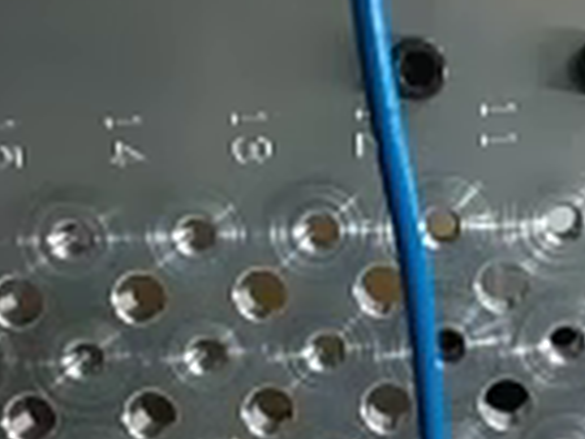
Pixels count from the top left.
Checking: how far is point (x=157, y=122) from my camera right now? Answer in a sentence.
Seen from the camera, point (x=157, y=122) lies at a depth of 21.4 cm.

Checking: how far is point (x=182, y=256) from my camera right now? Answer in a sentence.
Seen from the camera, point (x=182, y=256) lies at a depth of 21.7 cm.

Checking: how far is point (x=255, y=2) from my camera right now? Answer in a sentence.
Seen from the camera, point (x=255, y=2) lies at a depth of 21.0 cm.

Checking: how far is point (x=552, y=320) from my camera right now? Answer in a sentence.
Seen from the camera, point (x=552, y=320) lies at a depth of 21.0 cm.

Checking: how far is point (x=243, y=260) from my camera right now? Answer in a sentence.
Seen from the camera, point (x=243, y=260) lies at a depth of 21.5 cm.

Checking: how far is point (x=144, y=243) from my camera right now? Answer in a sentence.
Seen from the camera, point (x=144, y=243) lies at a depth of 21.7 cm.

